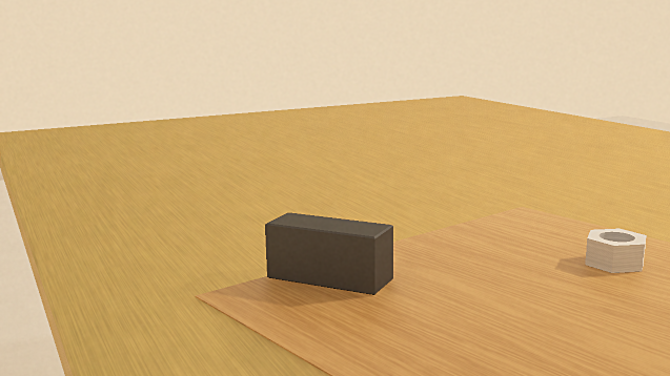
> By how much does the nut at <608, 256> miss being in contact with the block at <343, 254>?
Approx. 14.3 centimetres
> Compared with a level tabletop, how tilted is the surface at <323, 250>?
Approx. 90°
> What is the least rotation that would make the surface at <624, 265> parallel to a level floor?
Approx. 90°
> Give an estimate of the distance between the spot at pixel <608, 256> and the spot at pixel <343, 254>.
Approx. 18.9 centimetres
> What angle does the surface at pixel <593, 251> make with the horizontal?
Approx. 90°
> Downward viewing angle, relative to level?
Approx. 14°
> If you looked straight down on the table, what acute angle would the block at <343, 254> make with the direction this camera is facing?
Approx. 64°
